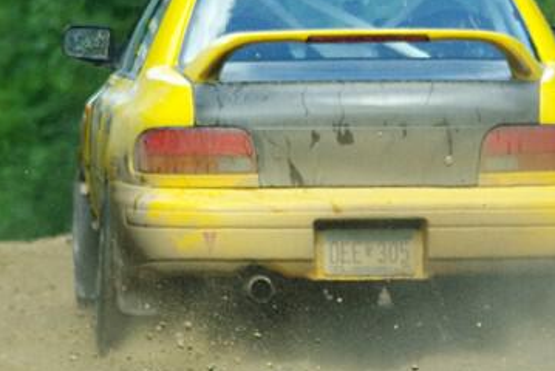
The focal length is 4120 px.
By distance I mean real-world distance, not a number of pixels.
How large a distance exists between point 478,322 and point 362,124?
2042 millimetres

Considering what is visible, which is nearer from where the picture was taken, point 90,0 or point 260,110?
point 260,110

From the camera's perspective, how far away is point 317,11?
17.9m

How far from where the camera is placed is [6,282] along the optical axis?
24326 millimetres

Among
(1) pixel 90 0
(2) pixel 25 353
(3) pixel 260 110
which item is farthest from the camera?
(1) pixel 90 0

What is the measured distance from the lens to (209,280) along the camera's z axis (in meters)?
17.0

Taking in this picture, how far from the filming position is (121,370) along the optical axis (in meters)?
17.4

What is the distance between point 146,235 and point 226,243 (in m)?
0.36

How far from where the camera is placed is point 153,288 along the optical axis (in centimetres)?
1710

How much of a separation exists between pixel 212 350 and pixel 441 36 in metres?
1.76

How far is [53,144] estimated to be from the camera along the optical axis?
256 ft

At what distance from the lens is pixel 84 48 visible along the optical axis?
2022 cm

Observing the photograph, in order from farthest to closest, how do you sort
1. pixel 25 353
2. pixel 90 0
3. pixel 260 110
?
pixel 90 0
pixel 25 353
pixel 260 110

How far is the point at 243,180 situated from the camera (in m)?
16.2

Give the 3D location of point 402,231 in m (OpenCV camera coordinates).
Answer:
(0.49, 0.18, 16.20)

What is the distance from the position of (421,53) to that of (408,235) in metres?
1.35

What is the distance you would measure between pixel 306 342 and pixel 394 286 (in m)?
0.48

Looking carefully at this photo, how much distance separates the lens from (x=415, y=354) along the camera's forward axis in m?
17.6

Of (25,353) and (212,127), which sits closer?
(212,127)

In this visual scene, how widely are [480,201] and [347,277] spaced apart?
606 millimetres

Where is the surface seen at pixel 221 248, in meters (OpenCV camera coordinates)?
(-0.22, 0.25, 16.14)

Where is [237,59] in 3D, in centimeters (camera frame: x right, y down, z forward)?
(-16, -52, 1688)
